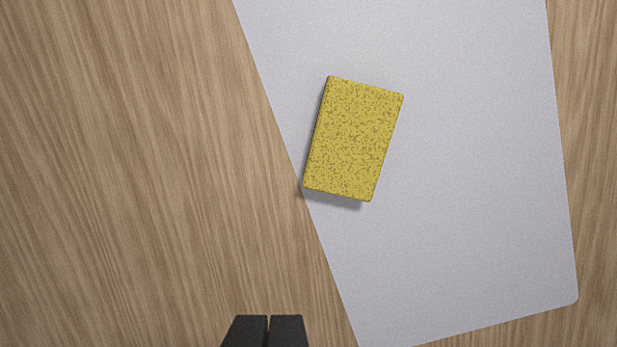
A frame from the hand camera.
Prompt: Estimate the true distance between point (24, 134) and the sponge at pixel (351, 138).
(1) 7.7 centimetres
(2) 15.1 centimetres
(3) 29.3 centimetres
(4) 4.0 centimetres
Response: 3

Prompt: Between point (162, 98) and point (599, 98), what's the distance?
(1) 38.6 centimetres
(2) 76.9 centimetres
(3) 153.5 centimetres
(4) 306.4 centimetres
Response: 1

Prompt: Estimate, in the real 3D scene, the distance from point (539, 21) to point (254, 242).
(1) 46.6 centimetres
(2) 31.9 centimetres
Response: 2

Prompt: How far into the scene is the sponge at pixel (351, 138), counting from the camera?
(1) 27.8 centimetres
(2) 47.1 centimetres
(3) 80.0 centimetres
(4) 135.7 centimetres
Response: 1

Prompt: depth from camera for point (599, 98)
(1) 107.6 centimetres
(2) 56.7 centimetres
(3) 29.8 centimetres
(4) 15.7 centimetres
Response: 3

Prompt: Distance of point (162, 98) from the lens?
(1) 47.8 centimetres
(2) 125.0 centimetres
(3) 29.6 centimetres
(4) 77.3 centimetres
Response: 3

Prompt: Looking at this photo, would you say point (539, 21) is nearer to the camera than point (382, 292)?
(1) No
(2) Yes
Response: 2

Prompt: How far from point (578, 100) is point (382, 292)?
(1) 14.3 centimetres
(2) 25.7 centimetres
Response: 2

